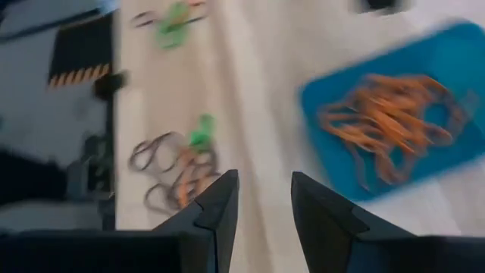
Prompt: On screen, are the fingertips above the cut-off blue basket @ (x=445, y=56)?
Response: no

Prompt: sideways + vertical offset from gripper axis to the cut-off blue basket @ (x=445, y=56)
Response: right by 21.0cm, up by 4.5cm

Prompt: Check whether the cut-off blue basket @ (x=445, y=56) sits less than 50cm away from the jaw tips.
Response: yes

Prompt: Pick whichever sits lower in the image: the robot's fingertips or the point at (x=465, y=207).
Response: the point at (x=465, y=207)

